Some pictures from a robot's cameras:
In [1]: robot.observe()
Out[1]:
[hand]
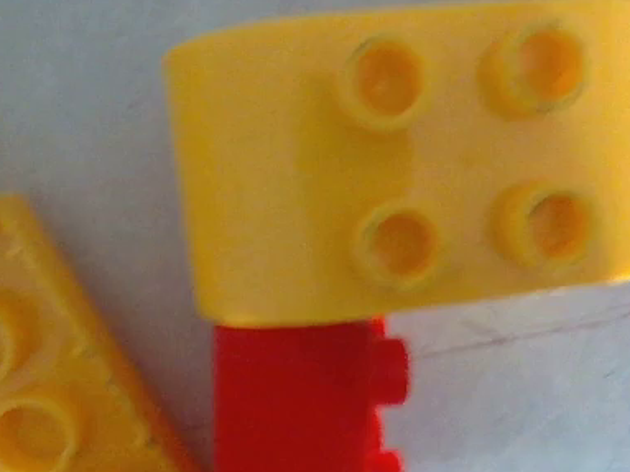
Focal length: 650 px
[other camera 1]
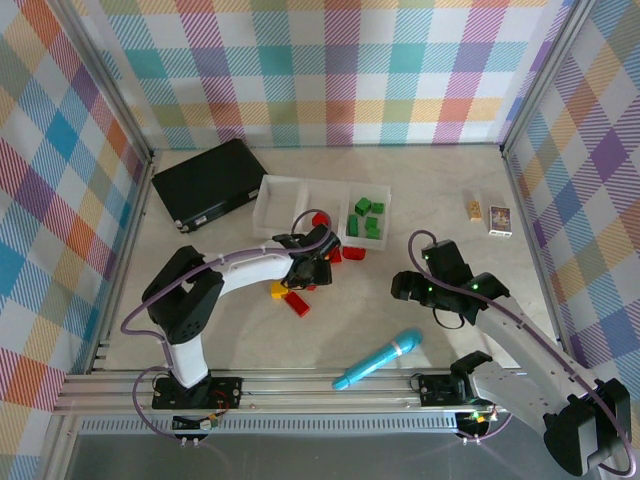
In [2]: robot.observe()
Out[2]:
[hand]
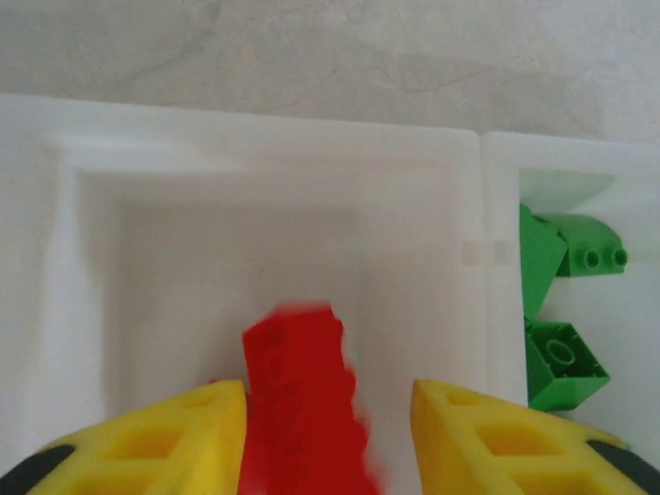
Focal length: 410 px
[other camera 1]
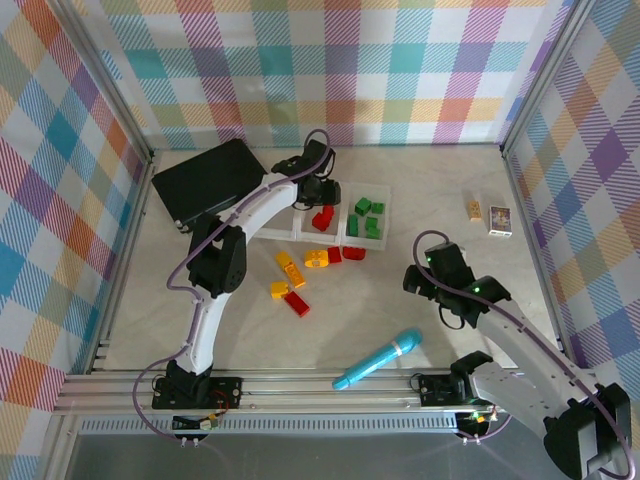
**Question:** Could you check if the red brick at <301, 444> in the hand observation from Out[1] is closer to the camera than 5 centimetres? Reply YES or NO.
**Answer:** NO

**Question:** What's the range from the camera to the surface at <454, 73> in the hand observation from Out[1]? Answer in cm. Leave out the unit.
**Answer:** 6.5

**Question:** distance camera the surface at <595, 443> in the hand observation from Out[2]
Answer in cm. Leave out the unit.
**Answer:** 6.2

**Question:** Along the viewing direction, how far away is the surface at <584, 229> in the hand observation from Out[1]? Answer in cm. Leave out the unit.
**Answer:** 6.7

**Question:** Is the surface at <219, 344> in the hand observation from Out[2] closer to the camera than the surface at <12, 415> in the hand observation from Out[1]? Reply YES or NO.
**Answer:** NO

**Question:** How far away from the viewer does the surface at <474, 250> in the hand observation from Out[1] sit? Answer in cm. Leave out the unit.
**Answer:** 6.7

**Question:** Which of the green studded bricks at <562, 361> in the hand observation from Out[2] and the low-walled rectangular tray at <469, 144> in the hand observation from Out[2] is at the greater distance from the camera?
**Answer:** green studded bricks

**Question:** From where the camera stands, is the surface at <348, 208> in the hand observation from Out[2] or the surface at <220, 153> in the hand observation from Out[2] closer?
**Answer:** surface at <220, 153> in the hand observation from Out[2]

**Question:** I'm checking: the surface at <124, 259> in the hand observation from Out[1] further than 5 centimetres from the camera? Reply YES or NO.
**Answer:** YES

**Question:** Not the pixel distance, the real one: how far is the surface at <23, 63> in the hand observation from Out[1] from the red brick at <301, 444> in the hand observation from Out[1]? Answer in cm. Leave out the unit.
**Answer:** 7.0

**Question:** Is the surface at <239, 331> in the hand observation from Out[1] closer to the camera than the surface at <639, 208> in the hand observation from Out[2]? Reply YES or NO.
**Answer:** YES

